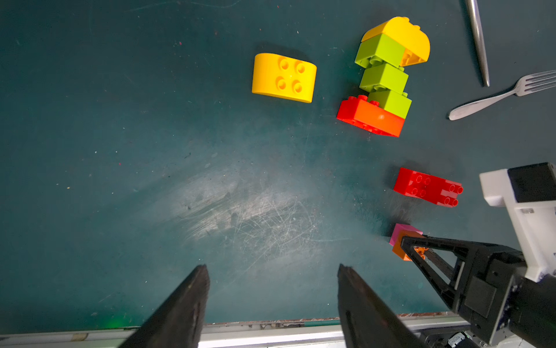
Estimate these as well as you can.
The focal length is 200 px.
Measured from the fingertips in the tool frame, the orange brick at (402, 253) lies 6.7 inches right, 5.0 inches down and 4.8 inches forward.
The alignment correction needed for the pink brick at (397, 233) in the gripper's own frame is 6.9 inches right and 4.5 inches down.
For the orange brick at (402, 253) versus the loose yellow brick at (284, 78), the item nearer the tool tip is the loose yellow brick.
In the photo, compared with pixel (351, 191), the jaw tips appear lower.
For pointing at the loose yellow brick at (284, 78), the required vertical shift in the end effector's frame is up.
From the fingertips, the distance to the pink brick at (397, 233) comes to 10.1 inches.
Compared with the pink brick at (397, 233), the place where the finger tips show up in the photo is lower.
